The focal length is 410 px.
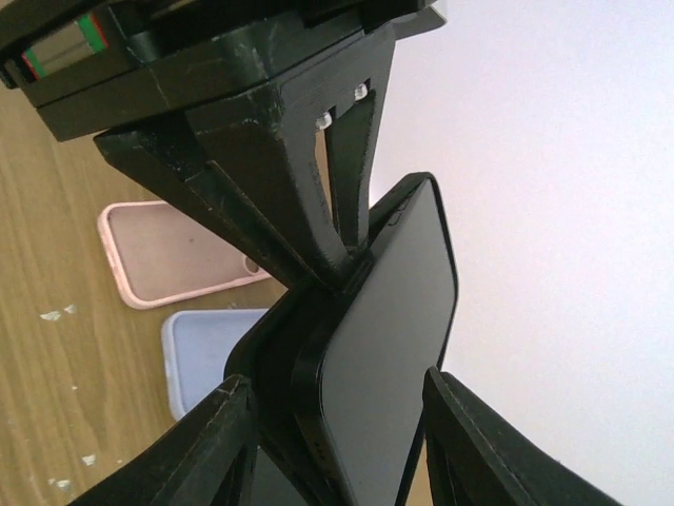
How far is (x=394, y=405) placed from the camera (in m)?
0.128

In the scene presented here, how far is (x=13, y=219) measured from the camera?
0.786 feet

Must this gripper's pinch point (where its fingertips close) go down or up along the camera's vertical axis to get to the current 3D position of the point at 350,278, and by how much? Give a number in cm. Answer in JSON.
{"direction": "up", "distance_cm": 2.6}

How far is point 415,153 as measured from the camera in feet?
1.747

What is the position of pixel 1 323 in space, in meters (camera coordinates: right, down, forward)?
(-0.181, 0.037, 0.219)

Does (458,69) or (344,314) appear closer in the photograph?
(344,314)

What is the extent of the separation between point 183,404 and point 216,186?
0.217 m

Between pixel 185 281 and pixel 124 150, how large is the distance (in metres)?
0.229

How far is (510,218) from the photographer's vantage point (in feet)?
1.553

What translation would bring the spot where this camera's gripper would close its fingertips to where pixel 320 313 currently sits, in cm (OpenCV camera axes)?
(-0.5, -1.7, 1.6)

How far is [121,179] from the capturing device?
0.299 metres

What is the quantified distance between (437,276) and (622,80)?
0.354 metres

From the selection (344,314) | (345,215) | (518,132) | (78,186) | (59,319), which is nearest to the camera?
(344,314)

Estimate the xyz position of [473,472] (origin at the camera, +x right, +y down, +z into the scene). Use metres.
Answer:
(0.022, 0.036, 0.067)

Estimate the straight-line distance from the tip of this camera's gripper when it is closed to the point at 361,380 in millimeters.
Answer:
14

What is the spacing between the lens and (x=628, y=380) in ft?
1.389

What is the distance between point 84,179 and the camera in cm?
27.9

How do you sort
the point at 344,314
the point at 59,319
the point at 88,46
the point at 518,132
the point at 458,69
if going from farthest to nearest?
the point at 458,69 → the point at 518,132 → the point at 59,319 → the point at 344,314 → the point at 88,46

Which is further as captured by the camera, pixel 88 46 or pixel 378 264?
pixel 378 264

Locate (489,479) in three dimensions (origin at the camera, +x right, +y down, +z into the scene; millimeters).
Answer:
(22, 33, 60)

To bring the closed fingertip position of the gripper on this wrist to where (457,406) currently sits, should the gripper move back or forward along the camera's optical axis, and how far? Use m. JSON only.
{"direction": "back", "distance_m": 0.021}

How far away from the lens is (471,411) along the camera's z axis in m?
0.072

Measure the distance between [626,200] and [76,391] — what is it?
1.599ft

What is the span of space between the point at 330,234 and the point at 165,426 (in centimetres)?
22.1

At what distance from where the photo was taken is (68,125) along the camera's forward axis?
9.5 centimetres

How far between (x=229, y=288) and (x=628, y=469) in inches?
17.94
